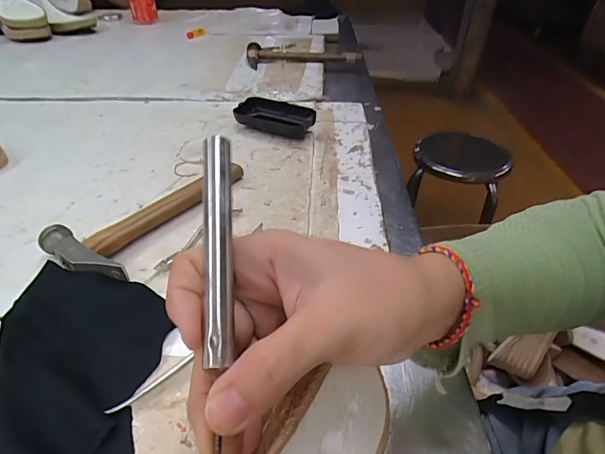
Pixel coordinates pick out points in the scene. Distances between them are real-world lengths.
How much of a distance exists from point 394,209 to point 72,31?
0.927 m

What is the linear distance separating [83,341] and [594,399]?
1.299 feet

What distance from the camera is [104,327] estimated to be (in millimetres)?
291

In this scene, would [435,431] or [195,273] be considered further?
[435,431]

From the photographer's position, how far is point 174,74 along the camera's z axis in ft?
2.516

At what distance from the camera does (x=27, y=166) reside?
48.9cm

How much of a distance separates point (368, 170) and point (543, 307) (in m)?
0.271

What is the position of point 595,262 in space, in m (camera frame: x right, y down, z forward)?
(0.185, 0.022, 0.255)

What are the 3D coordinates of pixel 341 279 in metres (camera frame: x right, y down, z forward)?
(0.016, 0.021, 0.160)

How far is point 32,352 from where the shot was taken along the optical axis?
0.266m

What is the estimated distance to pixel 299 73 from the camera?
767mm

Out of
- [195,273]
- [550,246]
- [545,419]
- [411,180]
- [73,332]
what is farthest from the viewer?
[411,180]

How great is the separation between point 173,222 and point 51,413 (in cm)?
19.2

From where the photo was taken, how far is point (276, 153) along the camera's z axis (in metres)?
0.507

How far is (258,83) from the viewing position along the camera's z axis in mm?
702

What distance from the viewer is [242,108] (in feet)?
1.862

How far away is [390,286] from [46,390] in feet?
0.741

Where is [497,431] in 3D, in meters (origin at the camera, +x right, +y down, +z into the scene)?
(0.186, 0.195, 0.385)

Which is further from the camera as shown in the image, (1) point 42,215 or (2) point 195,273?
(1) point 42,215

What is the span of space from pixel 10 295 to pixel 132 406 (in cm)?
16.0

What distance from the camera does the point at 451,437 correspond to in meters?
0.248

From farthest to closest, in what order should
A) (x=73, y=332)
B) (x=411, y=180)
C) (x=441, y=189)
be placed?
(x=441, y=189), (x=411, y=180), (x=73, y=332)

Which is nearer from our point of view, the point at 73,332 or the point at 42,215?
the point at 73,332
